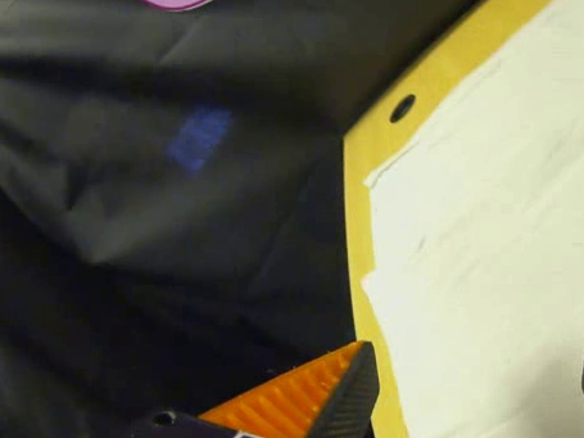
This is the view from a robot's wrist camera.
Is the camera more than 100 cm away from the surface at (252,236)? No
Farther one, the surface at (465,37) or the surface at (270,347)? surface at (270,347)
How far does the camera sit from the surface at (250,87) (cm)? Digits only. 65.9
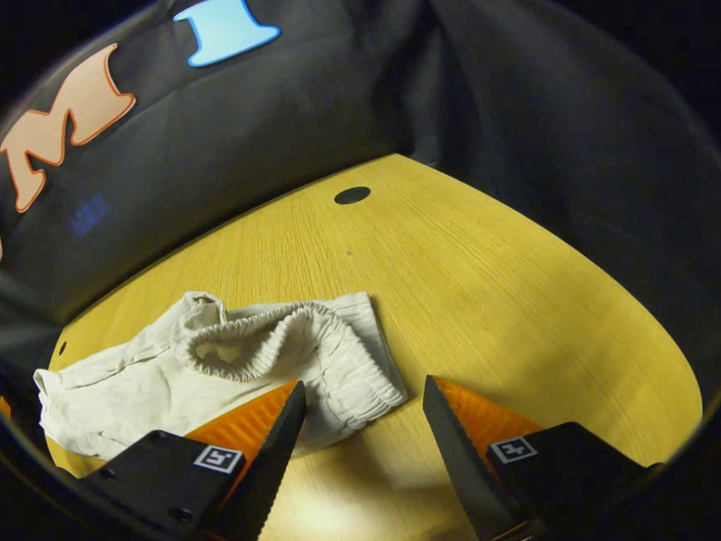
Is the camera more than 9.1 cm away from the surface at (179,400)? Yes
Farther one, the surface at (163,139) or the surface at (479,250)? surface at (163,139)
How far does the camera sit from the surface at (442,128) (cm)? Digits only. 49.9
